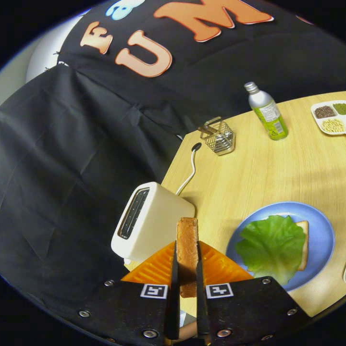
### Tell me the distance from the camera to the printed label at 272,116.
About 30.2 cm

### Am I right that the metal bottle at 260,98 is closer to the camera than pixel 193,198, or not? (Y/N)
Y

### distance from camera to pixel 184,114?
About 92.0 cm

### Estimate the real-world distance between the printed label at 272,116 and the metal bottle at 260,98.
About 5.9 cm

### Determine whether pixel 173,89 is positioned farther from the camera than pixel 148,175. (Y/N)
N

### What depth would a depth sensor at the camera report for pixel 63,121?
About 80.0 cm

